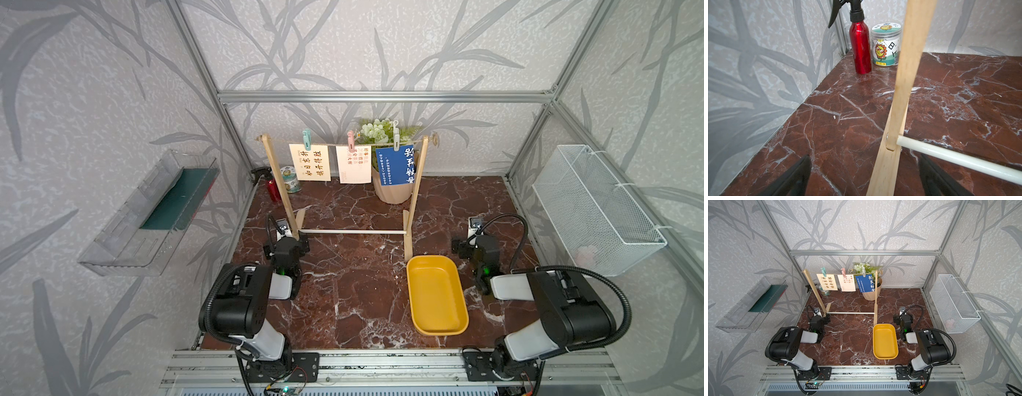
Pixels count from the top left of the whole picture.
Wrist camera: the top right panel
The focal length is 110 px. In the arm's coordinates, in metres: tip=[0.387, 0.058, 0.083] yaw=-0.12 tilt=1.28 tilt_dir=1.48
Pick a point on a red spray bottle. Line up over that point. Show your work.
Red spray bottle: pixel (861, 49)
Going straight down, the gripper lands at: (869, 177)
Gap right in the picture ≈ -0.007 m
Gap up in the picture ≈ 0.237 m
Picture right, in the arm's axes = (cos(yaw), sin(yaw)) = (cos(-0.12), sin(-0.12)) = (0.993, -0.120)
Picture up, in the arm's axes = (-sin(yaw), cos(yaw)) = (0.120, 0.993)
Move = gap right × picture right + gap up × picture up = -0.007 × (0.993, -0.120) + 0.237 × (0.120, 0.993) = (0.021, 0.236) m
New position = tip + move = (0.387, 0.058) + (0.021, 0.236) = (0.408, 0.294) m
Length of the move = √(0.021² + 0.236²) = 0.237 m
Lined up before the move (within 0.02 m)? 0.237 ≥ 0.02, so no
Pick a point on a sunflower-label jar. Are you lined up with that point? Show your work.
Sunflower-label jar: pixel (886, 46)
Going straight down, the gripper lands at: (869, 177)
Gap right in the picture ≈ 0.057 m
Gap up in the picture ≈ 0.260 m
Picture right, in the arm's axes = (cos(yaw), sin(yaw)) = (cos(-0.12), sin(-0.12)) = (0.993, -0.120)
Picture up, in the arm's axes = (-sin(yaw), cos(yaw)) = (0.120, 0.993)
Move = gap right × picture right + gap up × picture up = 0.057 × (0.993, -0.120) + 0.260 × (0.120, 0.993) = (0.088, 0.251) m
New position = tip + move = (0.387, 0.058) + (0.088, 0.251) = (0.475, 0.309) m
Length of the move = √(0.088² + 0.251²) = 0.266 m
Lined up (within 0.02 m)? 0.266 ≥ 0.02, so no
